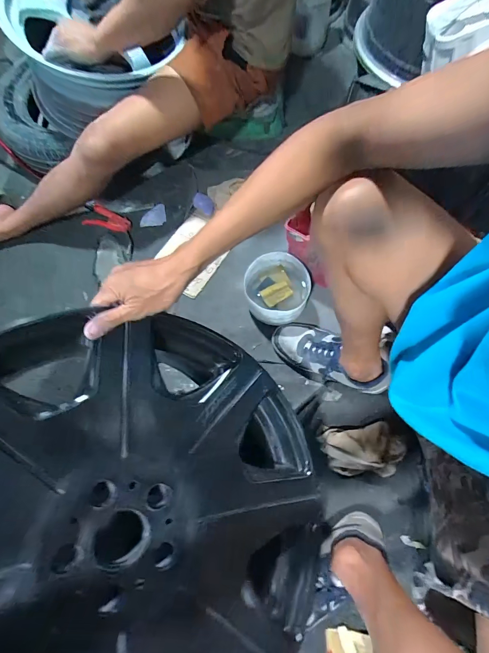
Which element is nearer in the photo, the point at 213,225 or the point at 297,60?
the point at 213,225

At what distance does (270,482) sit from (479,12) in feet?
2.65

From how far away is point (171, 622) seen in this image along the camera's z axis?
376 millimetres

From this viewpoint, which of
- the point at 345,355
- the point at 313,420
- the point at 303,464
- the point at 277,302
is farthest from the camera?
the point at 277,302

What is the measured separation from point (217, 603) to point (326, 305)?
61.3cm

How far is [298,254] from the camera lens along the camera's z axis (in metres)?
0.76

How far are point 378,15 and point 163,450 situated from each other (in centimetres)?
101.0

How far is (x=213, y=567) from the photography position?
1.352 ft

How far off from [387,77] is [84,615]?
113.3 cm

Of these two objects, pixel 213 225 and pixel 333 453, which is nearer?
pixel 213 225

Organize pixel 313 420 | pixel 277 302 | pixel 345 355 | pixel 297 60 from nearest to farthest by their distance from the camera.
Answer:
pixel 345 355, pixel 313 420, pixel 277 302, pixel 297 60

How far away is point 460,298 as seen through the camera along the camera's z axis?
245 mm

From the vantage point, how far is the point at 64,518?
0.35 m

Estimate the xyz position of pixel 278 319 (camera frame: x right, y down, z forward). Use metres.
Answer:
(0.080, -0.017, 0.736)

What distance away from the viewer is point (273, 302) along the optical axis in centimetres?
76.8

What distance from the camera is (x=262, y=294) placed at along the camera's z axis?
77.5 centimetres

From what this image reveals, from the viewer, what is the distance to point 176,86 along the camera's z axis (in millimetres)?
733

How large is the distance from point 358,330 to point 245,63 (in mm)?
666

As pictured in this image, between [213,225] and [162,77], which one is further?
[162,77]

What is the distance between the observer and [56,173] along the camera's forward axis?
0.76 meters

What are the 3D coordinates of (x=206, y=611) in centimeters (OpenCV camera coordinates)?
(-4.7, 35.4, 39.5)

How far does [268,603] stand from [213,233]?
0.51 metres

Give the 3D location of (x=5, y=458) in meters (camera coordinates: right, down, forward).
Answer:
(-0.248, 0.137, 0.329)
